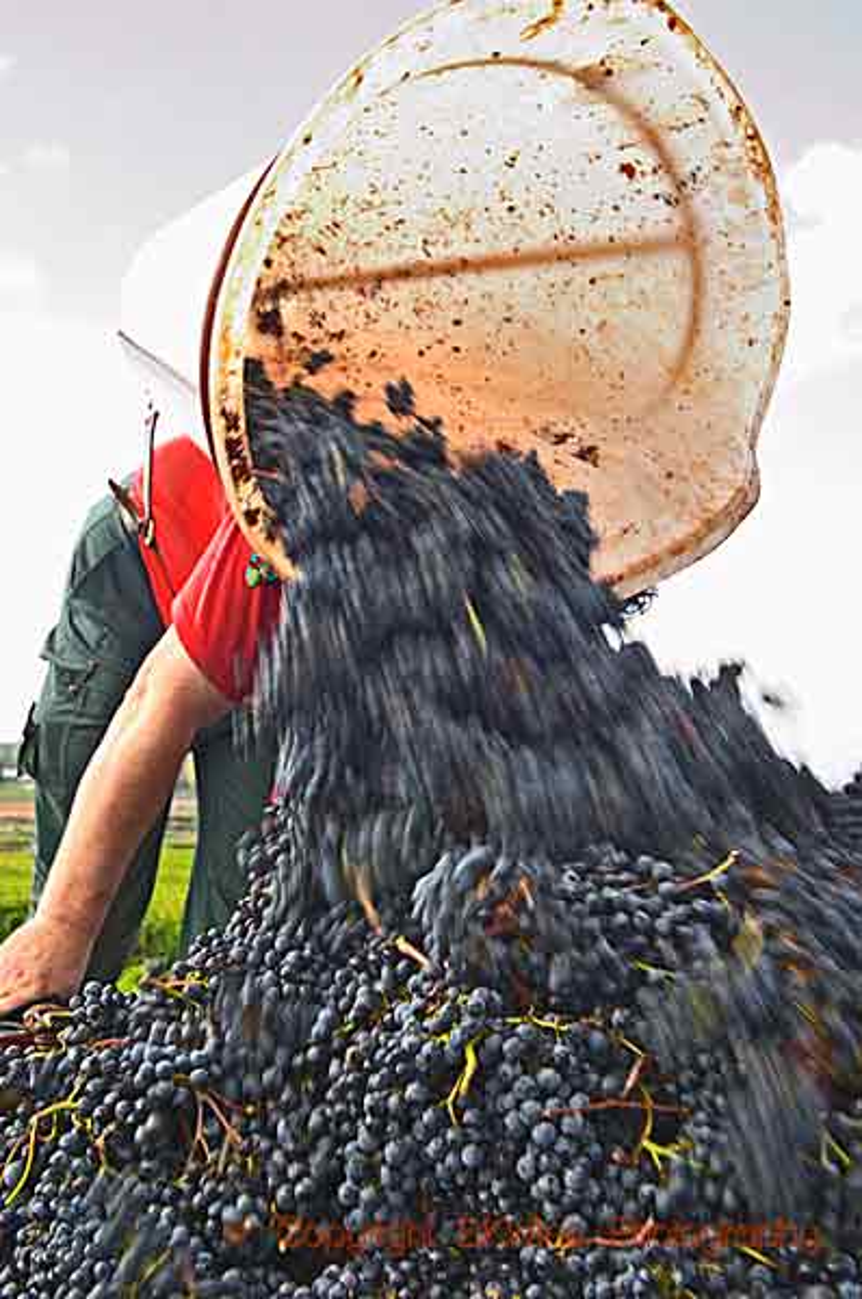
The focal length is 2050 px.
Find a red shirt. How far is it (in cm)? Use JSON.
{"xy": [204, 568], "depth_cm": 268.5}
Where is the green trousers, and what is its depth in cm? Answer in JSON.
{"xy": [85, 717], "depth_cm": 331.2}
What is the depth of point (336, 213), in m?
2.398
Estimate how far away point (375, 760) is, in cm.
215.0
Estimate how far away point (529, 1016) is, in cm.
197.6
